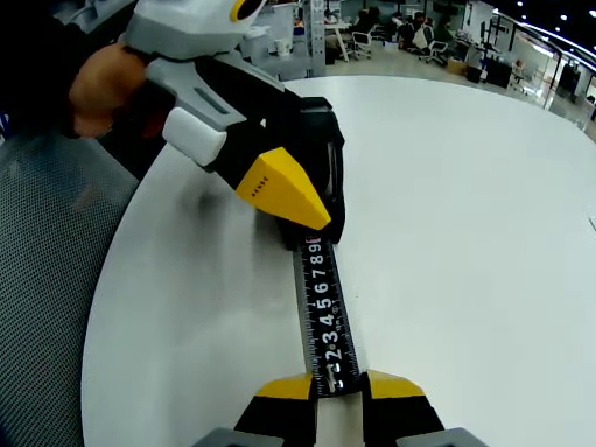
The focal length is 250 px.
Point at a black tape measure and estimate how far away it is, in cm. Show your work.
Position in the image: (325, 327)
Edges: (301, 320), (345, 311)
Span in pixels = sqrt((345 - 301)^2 + (320 - 311)^2) = 45 px
Physical span ≈ 2.3 cm
Distance = focal length * physical span / span in pixels = 250 * 2.3 / 45 = 12.8 cm
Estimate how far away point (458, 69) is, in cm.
282.4
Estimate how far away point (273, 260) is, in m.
0.17
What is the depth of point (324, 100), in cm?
13.0
